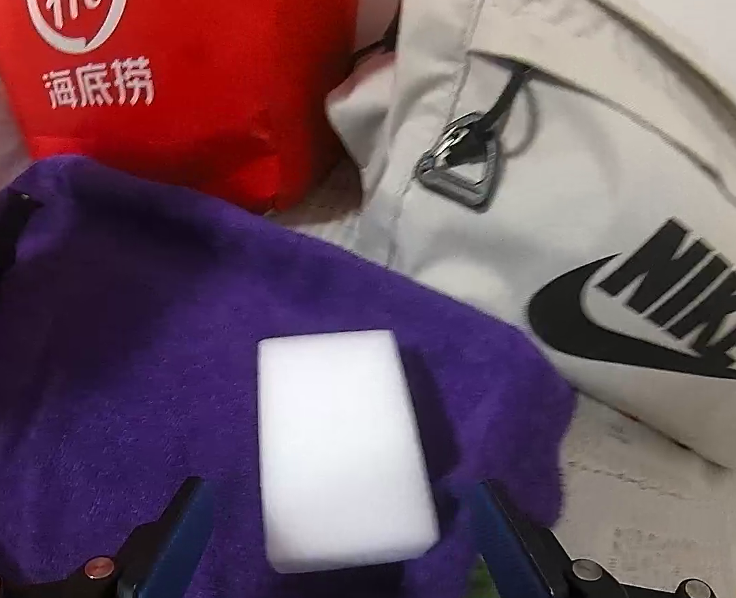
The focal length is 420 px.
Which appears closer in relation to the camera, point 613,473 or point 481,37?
point 481,37

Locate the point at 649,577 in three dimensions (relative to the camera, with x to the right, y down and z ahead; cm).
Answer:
(13.8, 12.2, 13.2)

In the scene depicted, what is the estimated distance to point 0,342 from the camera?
0.528ft

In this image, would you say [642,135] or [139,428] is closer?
[642,135]

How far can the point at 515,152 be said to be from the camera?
15.0cm

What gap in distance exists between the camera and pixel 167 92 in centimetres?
17.7

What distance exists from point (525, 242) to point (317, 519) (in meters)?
0.123

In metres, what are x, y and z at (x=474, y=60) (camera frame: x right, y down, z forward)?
(0.045, -0.101, 0.151)

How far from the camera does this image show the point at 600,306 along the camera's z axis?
15.1 centimetres

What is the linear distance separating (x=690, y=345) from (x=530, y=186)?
0.098m

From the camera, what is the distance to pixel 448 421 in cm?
14.5

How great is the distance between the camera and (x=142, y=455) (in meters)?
0.141

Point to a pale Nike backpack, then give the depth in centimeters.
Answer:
(641,217), 13.4 centimeters

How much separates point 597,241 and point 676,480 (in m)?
0.144

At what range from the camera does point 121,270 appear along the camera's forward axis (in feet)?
0.657

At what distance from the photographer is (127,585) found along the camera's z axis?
5.5cm

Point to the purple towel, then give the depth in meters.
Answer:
(116, 400), 0.155 meters

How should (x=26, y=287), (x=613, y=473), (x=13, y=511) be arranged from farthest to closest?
(x=26, y=287)
(x=613, y=473)
(x=13, y=511)

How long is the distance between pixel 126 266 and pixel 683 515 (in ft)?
1.089

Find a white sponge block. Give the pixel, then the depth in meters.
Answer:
[342, 448], 0.122 meters
